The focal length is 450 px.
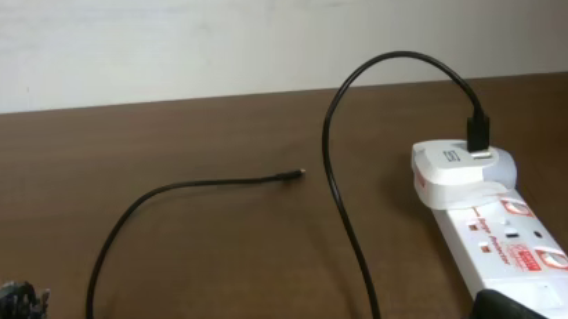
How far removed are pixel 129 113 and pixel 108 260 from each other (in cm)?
28.8

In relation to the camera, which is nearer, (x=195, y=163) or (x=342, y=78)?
(x=195, y=163)

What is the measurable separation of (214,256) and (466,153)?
0.211 meters

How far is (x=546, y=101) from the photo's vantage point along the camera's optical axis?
21.71 inches

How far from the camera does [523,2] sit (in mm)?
570

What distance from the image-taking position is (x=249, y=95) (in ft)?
2.041

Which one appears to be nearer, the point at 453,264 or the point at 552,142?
the point at 453,264

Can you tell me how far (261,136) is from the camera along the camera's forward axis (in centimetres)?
52.1

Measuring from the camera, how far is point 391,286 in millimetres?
321

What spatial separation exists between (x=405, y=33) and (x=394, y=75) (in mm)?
59

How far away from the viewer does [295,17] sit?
0.573 metres

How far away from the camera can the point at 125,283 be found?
336mm

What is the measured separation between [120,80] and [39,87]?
119 mm

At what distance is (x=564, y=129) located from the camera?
1.621 feet

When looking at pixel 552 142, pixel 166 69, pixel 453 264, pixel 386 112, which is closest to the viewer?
pixel 453 264

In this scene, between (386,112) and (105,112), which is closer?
(386,112)

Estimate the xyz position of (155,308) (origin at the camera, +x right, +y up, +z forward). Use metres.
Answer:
(-0.091, -0.105, 0.315)

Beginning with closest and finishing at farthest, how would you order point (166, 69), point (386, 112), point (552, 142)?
point (552, 142), point (386, 112), point (166, 69)

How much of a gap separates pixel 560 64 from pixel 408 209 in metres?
0.382

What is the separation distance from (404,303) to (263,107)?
342mm

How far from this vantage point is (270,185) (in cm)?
43.5

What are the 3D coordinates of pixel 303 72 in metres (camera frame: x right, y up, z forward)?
(0.025, 0.119, 0.611)

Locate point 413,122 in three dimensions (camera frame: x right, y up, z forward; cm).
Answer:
(14.9, 4.4, 52.8)
